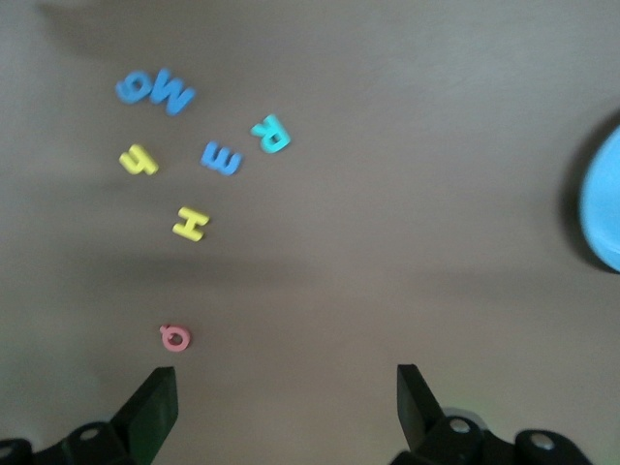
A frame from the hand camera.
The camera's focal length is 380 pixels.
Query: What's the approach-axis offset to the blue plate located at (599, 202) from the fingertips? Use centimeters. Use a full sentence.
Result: Counting only the direction the gripper points, the blue plate located at (599, 202) is ahead of the jaw tips by 23.5 cm.
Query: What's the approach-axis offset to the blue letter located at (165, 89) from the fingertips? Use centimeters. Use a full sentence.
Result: Counting only the direction the gripper points, the blue letter located at (165, 89) is ahead of the jaw tips by 22.9 cm.
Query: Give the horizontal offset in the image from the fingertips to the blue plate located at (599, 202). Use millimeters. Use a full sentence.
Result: I need to move sideways to line up with the blue plate located at (599, 202), and the move is 316 mm right.
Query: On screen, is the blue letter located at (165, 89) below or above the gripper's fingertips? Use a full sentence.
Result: The blue letter located at (165, 89) appears above the gripper's fingertips in the image.
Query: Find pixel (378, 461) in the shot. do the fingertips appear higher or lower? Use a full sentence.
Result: The fingertips are higher in the shot.
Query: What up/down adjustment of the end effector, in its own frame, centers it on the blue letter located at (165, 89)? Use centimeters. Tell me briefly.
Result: It's 17.8 cm up.
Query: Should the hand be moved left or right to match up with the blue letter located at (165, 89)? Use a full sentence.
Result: For alignment with the blue letter located at (165, 89), the direction of travel is left.
